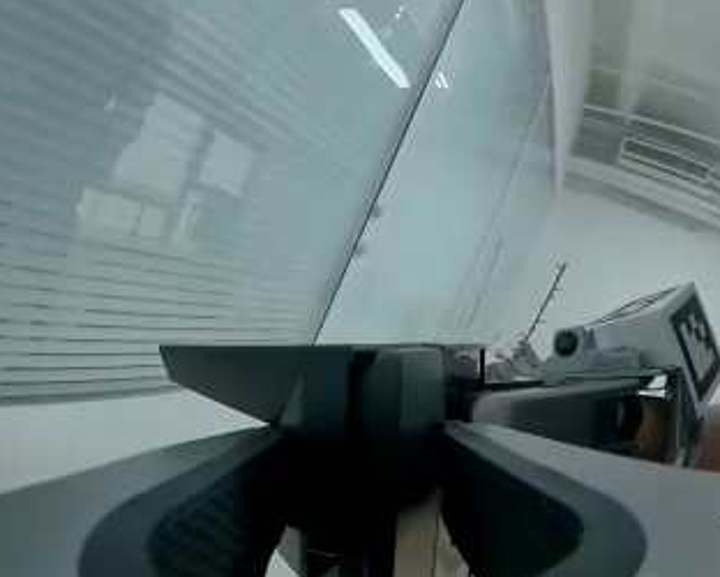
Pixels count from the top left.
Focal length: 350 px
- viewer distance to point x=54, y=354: 0.373 m
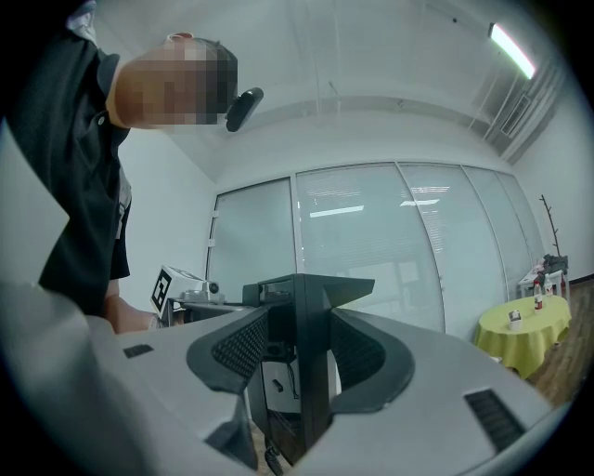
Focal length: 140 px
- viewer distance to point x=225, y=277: 1.120 m
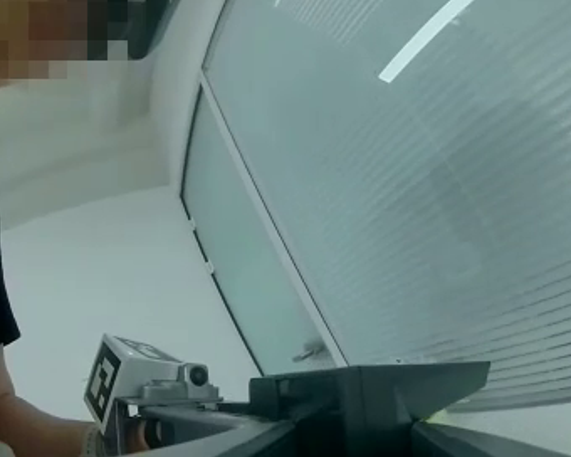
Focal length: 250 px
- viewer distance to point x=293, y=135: 0.726 m
